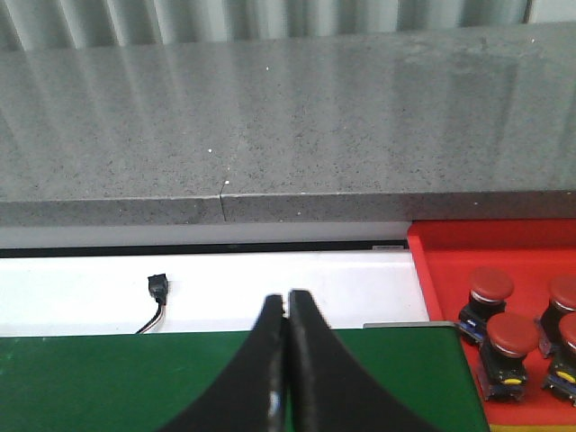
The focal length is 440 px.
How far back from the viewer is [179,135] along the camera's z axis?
643 millimetres

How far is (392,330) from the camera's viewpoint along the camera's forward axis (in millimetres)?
371

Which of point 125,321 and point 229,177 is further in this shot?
point 229,177

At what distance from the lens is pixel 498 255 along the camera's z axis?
1.726 feet

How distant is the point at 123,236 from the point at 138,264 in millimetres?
42

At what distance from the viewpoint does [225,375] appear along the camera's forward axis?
0.252 ft

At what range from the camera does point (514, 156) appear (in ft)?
1.733

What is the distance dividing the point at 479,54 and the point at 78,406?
0.828 metres

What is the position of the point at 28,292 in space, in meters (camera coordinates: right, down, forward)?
(-0.311, 0.106, 0.541)

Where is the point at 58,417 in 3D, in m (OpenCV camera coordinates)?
(-0.169, 0.158, 0.334)

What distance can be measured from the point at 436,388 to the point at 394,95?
48.8 centimetres

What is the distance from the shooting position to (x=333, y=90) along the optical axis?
0.738 m

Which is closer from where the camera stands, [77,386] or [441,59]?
[77,386]

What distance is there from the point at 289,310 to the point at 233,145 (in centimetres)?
51.8

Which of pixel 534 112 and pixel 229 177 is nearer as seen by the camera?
pixel 229 177

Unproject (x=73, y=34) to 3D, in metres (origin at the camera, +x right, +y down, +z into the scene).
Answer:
(-0.499, -0.403, 1.055)

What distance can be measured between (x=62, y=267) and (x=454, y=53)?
75.4 centimetres

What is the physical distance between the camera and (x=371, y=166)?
53.4 centimetres

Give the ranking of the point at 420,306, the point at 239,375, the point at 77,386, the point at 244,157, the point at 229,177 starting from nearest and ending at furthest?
1. the point at 239,375
2. the point at 77,386
3. the point at 420,306
4. the point at 229,177
5. the point at 244,157

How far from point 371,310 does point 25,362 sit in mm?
328

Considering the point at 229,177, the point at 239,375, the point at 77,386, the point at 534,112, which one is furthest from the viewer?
the point at 534,112

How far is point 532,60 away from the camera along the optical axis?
778 millimetres

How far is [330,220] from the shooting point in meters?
0.519
